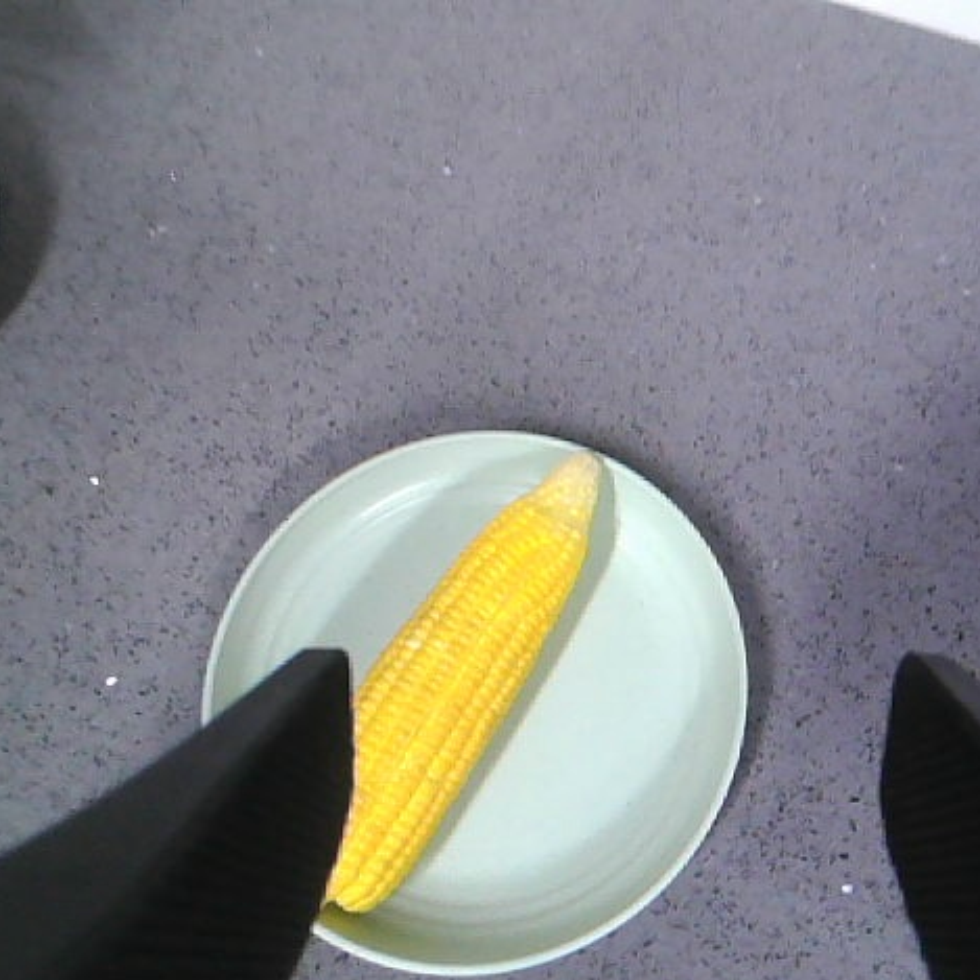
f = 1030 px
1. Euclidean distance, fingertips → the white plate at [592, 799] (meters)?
about 0.258 m
